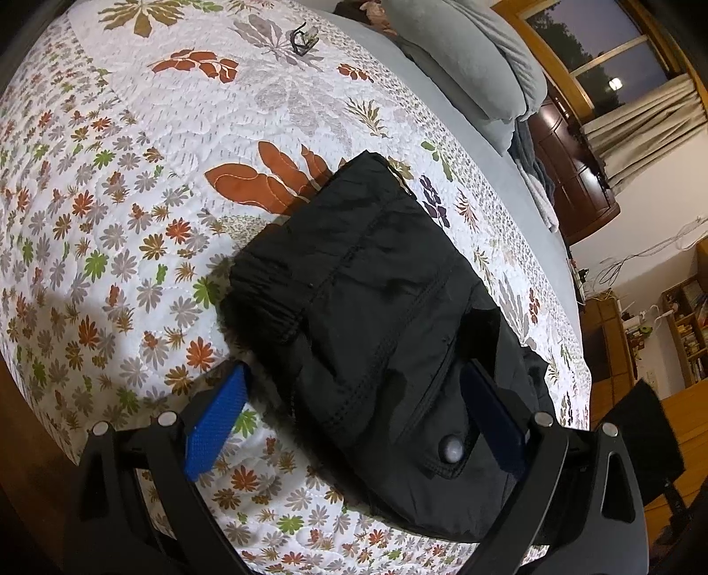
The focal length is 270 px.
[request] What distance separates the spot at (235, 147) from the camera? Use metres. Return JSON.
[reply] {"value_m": 0.151}
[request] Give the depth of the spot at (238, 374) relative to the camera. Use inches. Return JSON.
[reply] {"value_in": 3.9}
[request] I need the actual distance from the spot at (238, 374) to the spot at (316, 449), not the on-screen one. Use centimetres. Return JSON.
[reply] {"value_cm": 6.3}
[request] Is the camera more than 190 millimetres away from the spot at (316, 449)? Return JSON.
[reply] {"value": false}
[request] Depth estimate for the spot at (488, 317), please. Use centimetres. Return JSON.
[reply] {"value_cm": 16.9}
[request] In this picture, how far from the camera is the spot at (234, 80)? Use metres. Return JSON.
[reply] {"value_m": 0.167}
